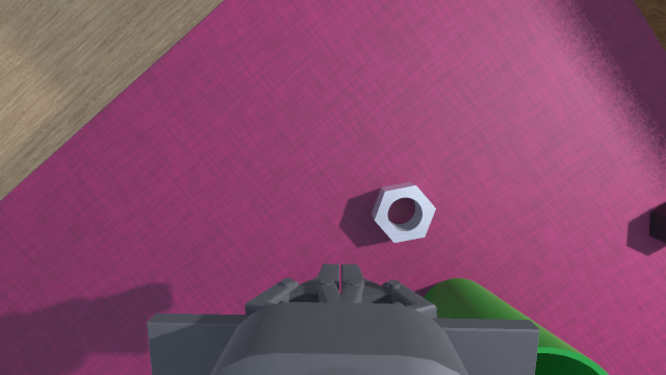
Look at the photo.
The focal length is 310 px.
the nut at x=410, y=226 depth from viewpoint = 22.8 cm
depth to point x=317, y=69 = 22.6 cm
the nut at x=410, y=226 / point x=419, y=43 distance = 13.4 cm
